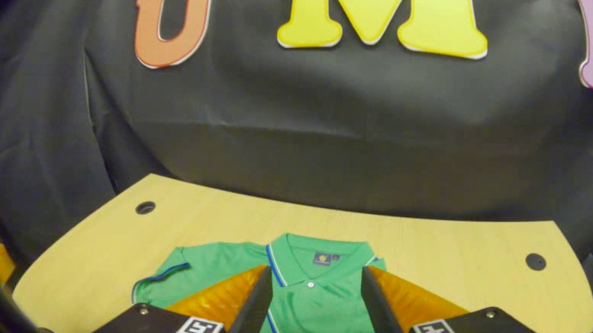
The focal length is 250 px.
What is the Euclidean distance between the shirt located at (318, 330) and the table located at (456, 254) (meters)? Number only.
0.271

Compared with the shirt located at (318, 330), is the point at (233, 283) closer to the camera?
Yes.

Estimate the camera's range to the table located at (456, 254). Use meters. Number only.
0.331

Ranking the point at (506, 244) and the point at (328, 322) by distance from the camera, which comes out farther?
point at (506, 244)

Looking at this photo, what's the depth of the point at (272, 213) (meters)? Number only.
0.487

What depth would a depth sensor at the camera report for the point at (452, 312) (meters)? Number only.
0.072

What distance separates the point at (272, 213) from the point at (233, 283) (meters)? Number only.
0.369

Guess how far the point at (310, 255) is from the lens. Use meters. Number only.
0.373

